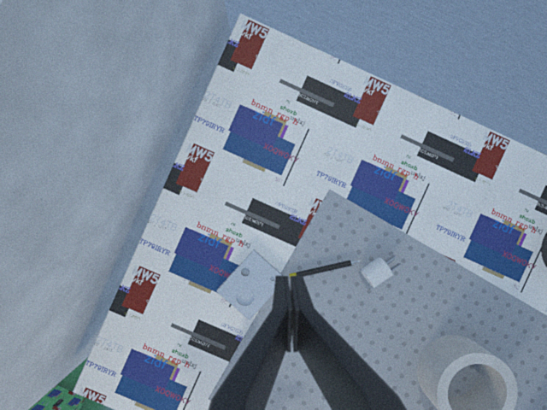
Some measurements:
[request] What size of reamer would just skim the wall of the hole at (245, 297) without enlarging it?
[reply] 0.025 m
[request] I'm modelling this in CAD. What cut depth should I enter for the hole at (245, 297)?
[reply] 0.003 m
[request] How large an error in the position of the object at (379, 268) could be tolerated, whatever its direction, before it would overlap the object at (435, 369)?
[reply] 0.119 m
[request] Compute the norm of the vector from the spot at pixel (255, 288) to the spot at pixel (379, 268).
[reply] 0.168 m
